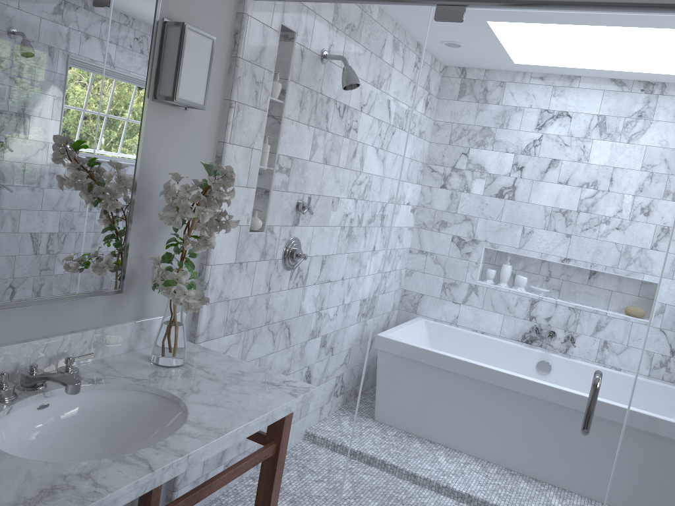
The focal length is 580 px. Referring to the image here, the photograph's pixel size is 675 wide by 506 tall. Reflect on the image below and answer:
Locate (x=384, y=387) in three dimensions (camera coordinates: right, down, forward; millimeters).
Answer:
(413, 1175, 5121)

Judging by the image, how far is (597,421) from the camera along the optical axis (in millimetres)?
4475

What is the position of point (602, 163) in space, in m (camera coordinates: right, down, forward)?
(2.73, -0.92, 6.02)

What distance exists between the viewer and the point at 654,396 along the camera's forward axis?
507 cm

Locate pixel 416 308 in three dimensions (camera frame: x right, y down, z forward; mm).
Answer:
(818, 567, 6020)

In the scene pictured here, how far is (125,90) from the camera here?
70.6 inches

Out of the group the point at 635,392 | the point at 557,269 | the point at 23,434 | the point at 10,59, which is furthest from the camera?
the point at 557,269

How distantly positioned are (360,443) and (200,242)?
130 inches

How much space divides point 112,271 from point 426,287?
449cm

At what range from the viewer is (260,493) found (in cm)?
199

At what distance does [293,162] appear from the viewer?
557cm

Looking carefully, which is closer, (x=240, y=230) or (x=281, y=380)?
(x=281, y=380)

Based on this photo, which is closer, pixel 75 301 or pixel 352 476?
pixel 75 301

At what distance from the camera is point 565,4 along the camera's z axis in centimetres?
172

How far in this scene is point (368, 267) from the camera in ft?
18.8

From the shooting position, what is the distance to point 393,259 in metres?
6.05

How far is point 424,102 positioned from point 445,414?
11.8 ft

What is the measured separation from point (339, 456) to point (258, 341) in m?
1.13

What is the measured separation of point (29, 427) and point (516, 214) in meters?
5.29

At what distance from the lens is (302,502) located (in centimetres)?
427

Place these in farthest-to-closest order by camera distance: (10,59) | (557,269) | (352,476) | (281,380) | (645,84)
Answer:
(645,84) → (557,269) → (352,476) → (281,380) → (10,59)

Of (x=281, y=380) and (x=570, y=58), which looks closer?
(x=281, y=380)

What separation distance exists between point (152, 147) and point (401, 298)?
175 inches
